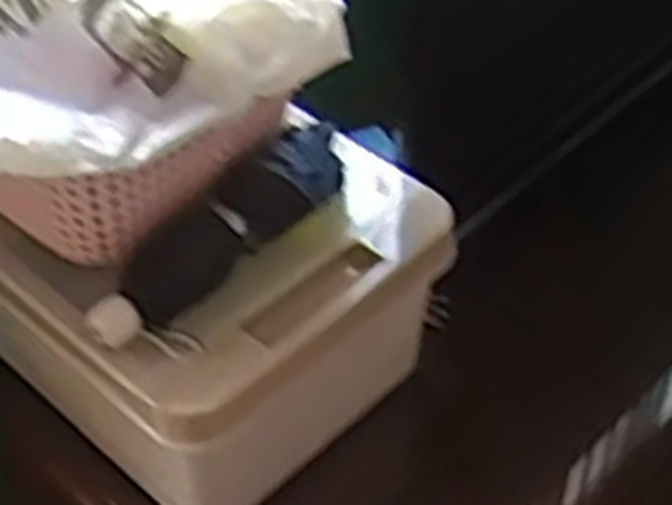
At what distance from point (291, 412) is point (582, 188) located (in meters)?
1.043

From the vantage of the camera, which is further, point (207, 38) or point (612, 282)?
point (612, 282)

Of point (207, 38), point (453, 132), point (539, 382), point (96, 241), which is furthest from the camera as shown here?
point (539, 382)

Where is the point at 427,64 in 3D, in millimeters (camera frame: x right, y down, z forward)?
(141, -291, 1845)

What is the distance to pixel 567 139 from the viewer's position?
5.988 ft

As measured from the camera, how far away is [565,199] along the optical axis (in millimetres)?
1926

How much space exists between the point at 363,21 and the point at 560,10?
1.054 feet

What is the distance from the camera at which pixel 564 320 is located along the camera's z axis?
2.086 meters

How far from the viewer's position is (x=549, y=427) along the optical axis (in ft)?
7.116

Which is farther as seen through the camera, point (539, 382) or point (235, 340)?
point (539, 382)

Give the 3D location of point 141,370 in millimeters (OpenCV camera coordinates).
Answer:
(-130, 79, 814)

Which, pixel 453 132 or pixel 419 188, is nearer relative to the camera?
pixel 419 188

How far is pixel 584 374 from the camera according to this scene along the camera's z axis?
2142 mm

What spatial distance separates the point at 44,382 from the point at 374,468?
3.752 feet

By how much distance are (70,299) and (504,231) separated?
4.008 feet

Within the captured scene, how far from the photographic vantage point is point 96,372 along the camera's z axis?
83.8 cm

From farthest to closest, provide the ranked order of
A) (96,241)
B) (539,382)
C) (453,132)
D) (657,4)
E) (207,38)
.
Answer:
(539,382)
(453,132)
(657,4)
(96,241)
(207,38)

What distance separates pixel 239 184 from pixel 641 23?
95.2cm

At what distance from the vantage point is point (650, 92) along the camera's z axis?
1.703 m

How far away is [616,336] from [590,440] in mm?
208

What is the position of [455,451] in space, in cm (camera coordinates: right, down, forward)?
(21.0, 34.9, 213.8)

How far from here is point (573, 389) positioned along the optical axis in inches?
84.68

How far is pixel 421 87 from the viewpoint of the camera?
1.878m
